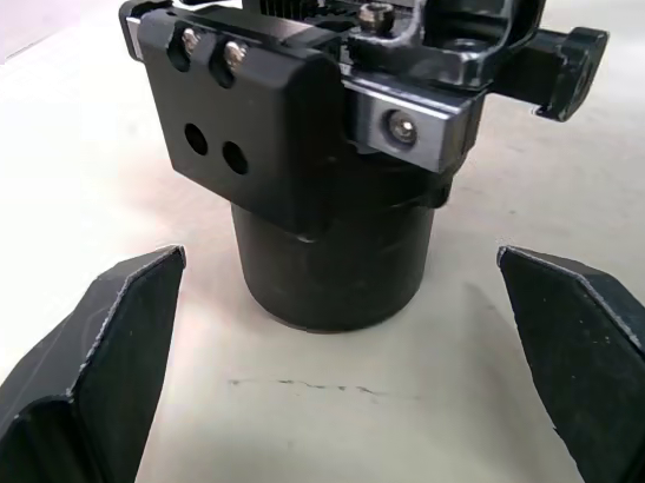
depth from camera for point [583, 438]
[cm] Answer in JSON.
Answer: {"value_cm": 7.3}
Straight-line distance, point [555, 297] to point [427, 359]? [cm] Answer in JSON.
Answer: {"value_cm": 3.6}
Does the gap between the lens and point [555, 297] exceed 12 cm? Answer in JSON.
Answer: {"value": false}
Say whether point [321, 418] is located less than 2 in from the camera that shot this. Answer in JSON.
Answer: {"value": false}
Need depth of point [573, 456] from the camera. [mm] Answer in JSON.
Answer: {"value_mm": 75}
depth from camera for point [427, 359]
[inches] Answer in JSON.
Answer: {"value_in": 4.2}
